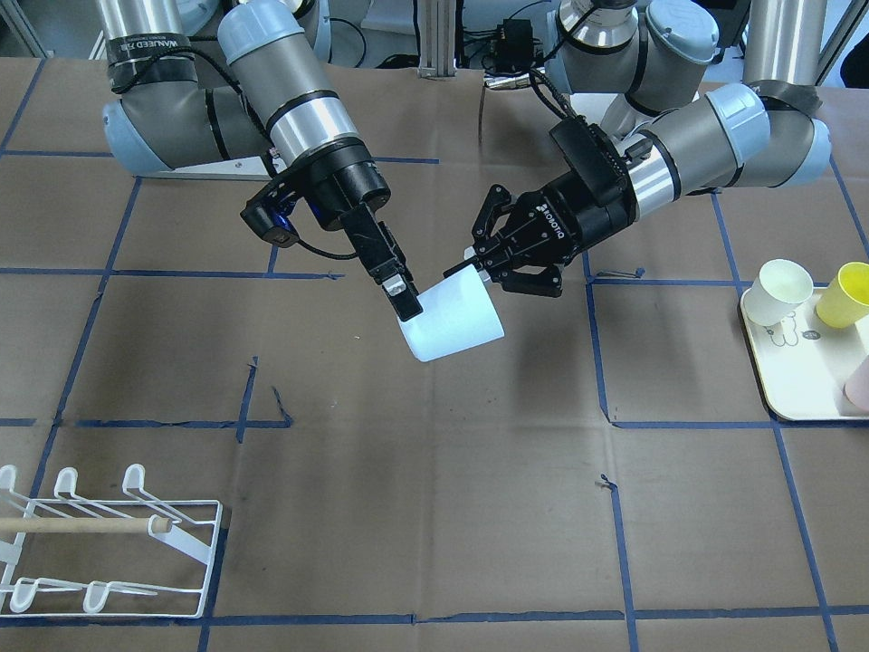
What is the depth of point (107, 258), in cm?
95.8
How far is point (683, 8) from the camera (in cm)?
94.7
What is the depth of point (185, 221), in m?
0.998
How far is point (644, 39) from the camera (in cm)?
93.3
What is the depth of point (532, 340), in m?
0.926
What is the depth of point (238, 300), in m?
0.939
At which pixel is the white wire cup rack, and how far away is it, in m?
(39, 598), 0.715 m
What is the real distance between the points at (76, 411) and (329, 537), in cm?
38.4
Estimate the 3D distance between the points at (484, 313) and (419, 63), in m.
0.776
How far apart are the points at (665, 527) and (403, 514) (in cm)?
33.3
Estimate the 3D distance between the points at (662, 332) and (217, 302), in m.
0.661
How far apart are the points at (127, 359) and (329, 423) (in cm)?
30.2
